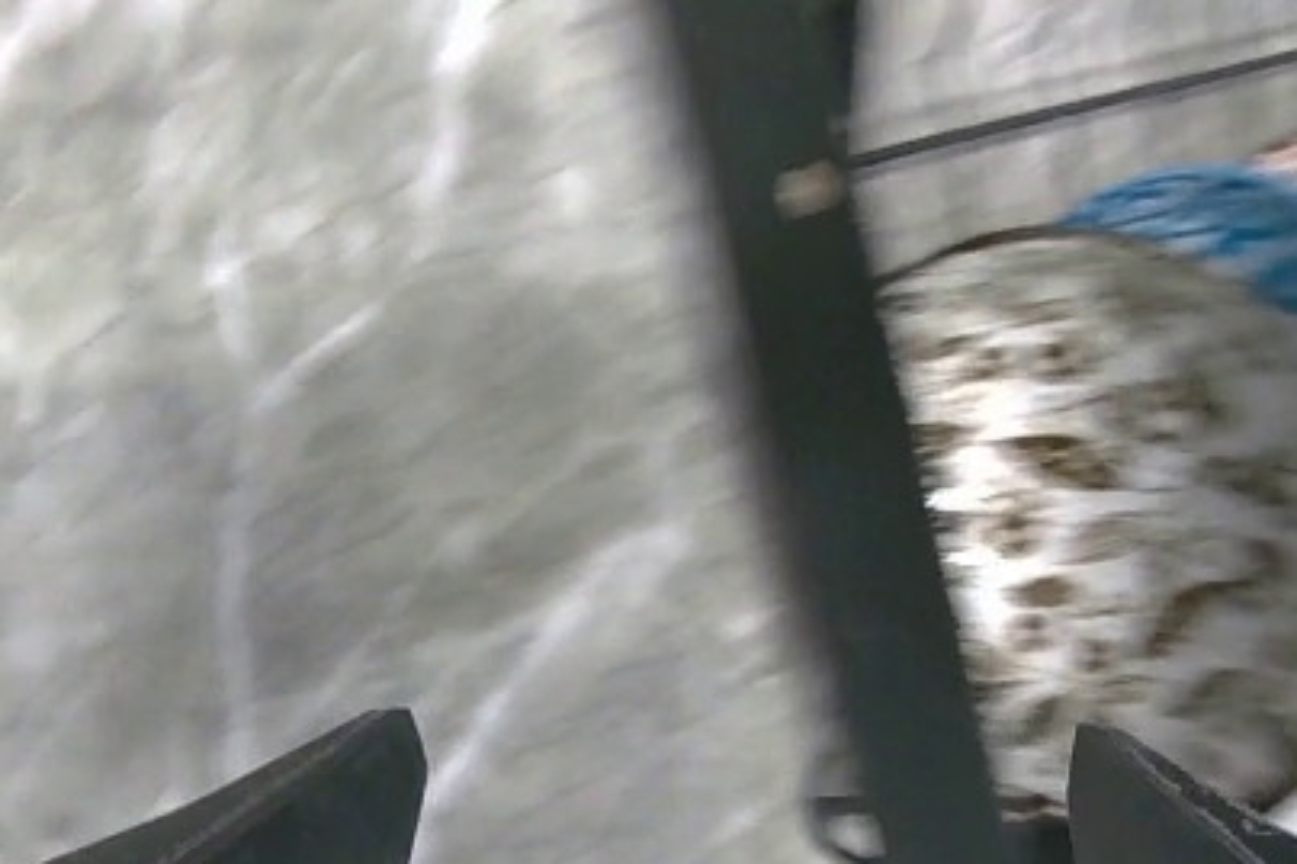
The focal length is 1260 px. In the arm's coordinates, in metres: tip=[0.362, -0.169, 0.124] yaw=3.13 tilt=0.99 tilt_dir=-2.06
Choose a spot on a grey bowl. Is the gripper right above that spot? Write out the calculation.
Grey bowl: pixel (1154, 512)
Going straight down, the gripper lands at: (427, 665)
Offset right in the picture: about 0.139 m
Offset up in the picture: about 0.032 m
Picture right, in the arm's axes = (cos(yaw), sin(yaw)) = (cos(3.13), sin(3.13)) = (-1.000, 0.012)
Picture up, in the arm's axes = (-sin(yaw), cos(yaw)) = (-0.012, -1.000)
Move = offset right * picture right + offset up * picture up = 0.139 * (-1.000, 0.012) + 0.032 * (-0.012, -1.000) = (-0.139, -0.030) m
Goal = tip + move = (0.362, -0.169) + (-0.139, -0.030) = (0.223, -0.199) m
Length of the move = sqrt((-0.139)^2 + (-0.030)^2) = 0.142 m
Lined up (within 0.02 m)? 0.142 >= 0.02, so no
